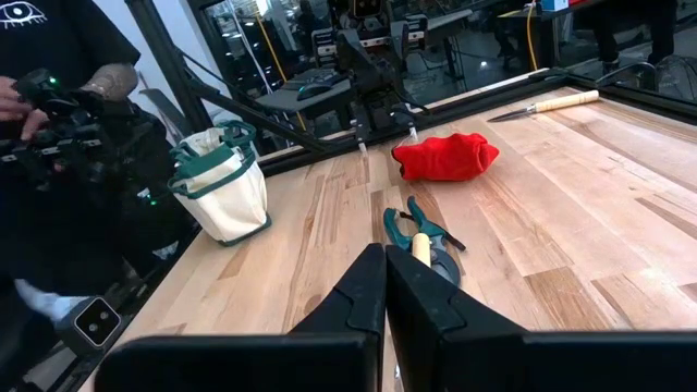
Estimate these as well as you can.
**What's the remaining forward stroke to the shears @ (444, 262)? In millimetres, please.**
202 mm

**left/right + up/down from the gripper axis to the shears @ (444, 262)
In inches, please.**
Right: 3.0 in and down: 5.0 in

